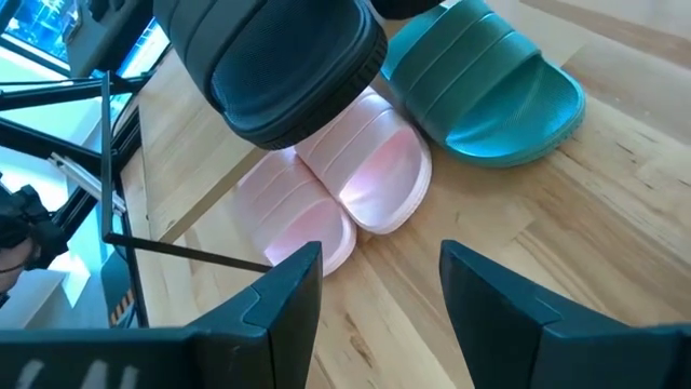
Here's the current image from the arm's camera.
Q: Looking at this photo, what's the depth of the pink slide near [365, 155]?
a. 0.30m
b. 0.61m
A: a. 0.30m
Q: What planar move lines the claw up with the strap near [514, 49], no forward motion?
a. left: 0.11m, up: 0.07m
b. right: 0.11m, down: 0.07m
c. right: 0.11m, up: 0.07m
d. left: 0.11m, down: 0.07m
A: c. right: 0.11m, up: 0.07m
Q: Which is closer, the thin black bar near [113, 238] or the black slide near [282, 57], to the gripper fingertips?
a. the black slide
b. the thin black bar
A: a. the black slide
